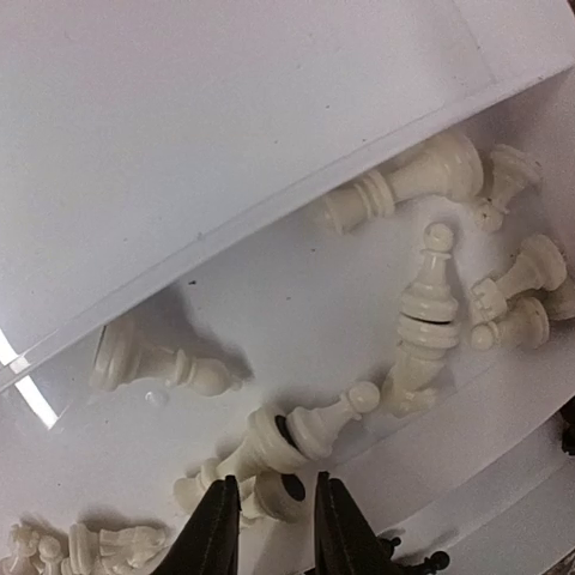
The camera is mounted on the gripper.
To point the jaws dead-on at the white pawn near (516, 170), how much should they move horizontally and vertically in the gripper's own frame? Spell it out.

right: sixty-three millimetres, up: seventy-five millimetres

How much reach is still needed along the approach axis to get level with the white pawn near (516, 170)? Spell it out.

thirty-five millimetres

